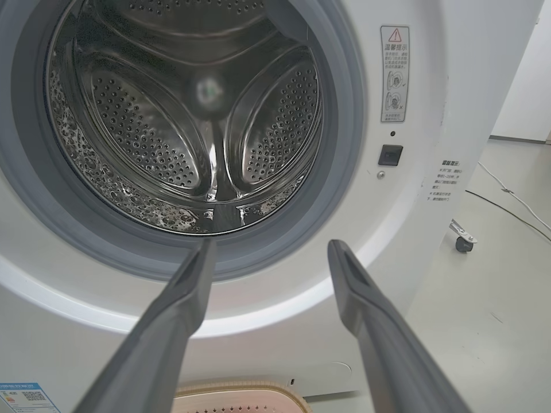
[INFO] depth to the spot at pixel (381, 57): 235 millimetres
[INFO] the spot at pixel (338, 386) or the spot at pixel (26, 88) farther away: the spot at pixel (338, 386)
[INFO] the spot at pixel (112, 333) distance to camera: 326 millimetres
